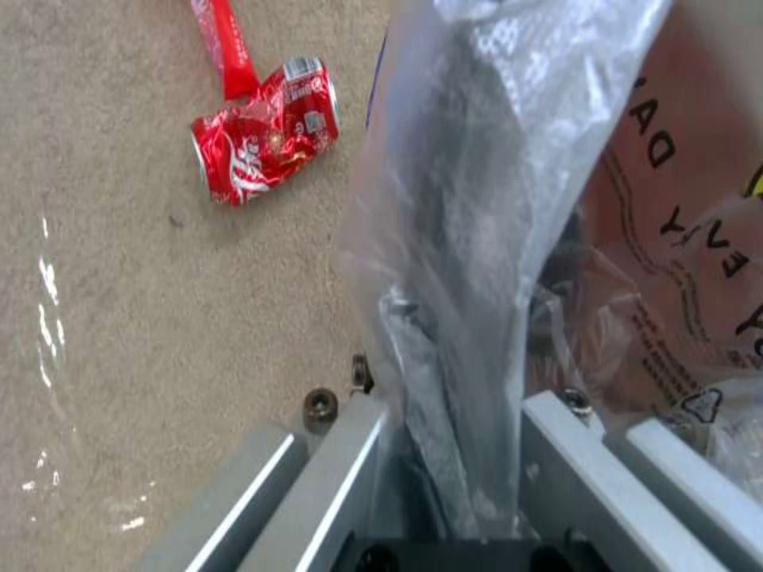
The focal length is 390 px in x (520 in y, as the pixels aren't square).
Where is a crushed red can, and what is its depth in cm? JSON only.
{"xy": [255, 141], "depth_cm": 34.4}
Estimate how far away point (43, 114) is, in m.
0.31
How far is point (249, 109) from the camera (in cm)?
33.9
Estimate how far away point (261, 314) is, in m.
0.36
